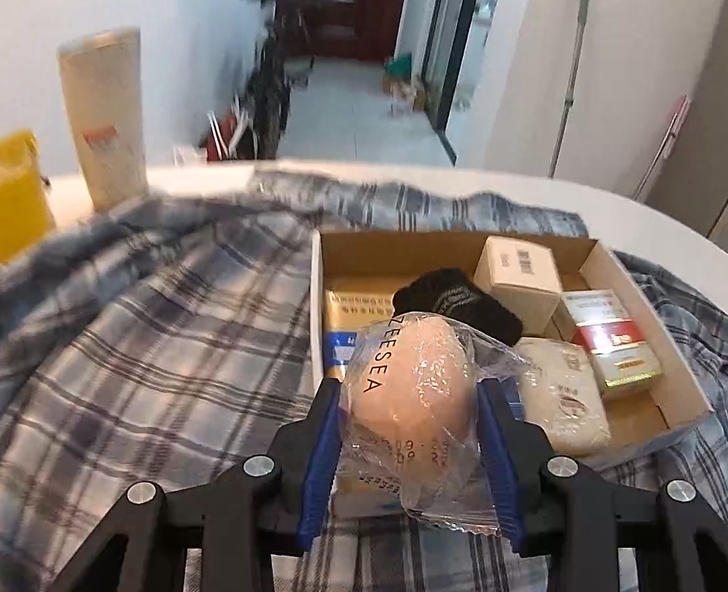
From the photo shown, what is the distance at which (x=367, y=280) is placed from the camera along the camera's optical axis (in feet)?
0.987

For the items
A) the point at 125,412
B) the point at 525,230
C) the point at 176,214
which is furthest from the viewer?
the point at 525,230

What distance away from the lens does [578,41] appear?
1102 millimetres

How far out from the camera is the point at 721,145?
1109 millimetres

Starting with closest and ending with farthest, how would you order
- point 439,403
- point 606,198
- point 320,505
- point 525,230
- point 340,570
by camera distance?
1. point 320,505
2. point 439,403
3. point 340,570
4. point 525,230
5. point 606,198

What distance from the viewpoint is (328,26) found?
3266 mm

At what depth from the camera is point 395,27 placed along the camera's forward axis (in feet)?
10.859

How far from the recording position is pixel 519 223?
39.2 centimetres

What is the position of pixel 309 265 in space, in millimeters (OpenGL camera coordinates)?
(-42, 23, -309)

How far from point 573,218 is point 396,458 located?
41.0 centimetres

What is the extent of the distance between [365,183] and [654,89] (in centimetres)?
164.1

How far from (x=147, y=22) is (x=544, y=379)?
56.44 inches

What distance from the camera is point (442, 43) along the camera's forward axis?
2294 millimetres

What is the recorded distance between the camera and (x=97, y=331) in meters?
0.218

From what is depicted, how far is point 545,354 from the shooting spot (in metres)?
0.229

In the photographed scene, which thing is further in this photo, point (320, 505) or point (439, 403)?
point (439, 403)

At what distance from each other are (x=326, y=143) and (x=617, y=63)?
156.6 centimetres

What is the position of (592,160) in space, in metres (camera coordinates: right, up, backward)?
(0.971, 0.586, -1.480)

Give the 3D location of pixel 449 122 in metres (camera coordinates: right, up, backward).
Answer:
(0.547, 1.154, -2.480)

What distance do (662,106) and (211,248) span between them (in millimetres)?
1895

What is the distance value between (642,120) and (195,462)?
75.29 inches

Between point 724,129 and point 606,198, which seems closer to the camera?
point 606,198

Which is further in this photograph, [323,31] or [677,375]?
[323,31]
